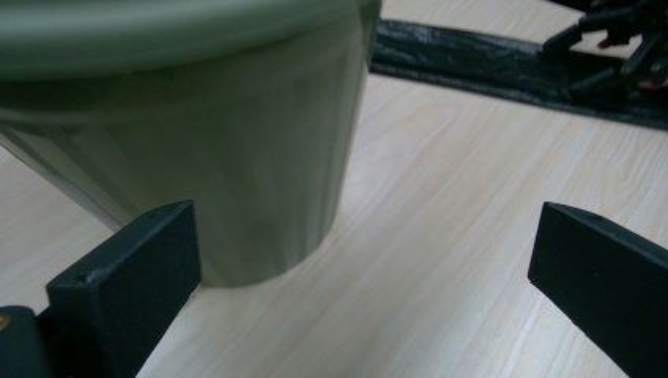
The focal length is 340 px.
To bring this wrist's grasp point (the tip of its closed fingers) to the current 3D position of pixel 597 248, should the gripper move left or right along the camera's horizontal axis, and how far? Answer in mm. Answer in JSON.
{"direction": "right", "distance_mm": 43}

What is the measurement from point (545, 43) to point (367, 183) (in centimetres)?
31.3

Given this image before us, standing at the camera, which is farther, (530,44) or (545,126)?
(530,44)

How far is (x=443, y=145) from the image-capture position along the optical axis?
325 mm

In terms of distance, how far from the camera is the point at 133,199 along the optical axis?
0.476 feet

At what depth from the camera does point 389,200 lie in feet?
0.936

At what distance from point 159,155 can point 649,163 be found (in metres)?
0.406

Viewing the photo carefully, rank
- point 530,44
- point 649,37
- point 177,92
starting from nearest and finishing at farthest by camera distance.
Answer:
point 177,92 → point 649,37 → point 530,44

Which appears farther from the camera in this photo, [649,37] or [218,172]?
[649,37]

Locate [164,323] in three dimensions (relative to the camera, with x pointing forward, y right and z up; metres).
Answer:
(0.072, -0.036, -0.029)

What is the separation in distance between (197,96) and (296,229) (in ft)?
0.367

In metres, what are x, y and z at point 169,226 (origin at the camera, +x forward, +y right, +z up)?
(0.074, -0.036, -0.008)

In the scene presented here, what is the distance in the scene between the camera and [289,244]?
0.700 ft

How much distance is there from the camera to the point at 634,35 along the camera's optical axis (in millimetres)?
370

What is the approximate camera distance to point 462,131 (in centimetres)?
33.7

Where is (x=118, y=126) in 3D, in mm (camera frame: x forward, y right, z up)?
(112, -71, 21)

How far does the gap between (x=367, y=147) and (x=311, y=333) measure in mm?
172

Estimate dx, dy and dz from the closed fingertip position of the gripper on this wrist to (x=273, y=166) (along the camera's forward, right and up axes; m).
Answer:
(0.039, -0.037, 0.018)

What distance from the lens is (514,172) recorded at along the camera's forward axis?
306 millimetres

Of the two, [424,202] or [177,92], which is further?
[424,202]

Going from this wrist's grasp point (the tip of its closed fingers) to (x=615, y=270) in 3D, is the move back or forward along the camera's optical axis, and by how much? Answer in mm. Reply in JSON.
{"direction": "back", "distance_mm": 49}

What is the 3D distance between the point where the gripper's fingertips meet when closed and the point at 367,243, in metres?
0.152

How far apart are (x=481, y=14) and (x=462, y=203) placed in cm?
33.9

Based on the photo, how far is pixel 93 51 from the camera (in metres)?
0.094

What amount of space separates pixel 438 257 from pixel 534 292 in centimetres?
6.9

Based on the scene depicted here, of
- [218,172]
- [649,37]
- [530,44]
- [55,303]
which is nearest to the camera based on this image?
[55,303]

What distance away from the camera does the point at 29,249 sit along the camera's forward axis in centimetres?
25.5
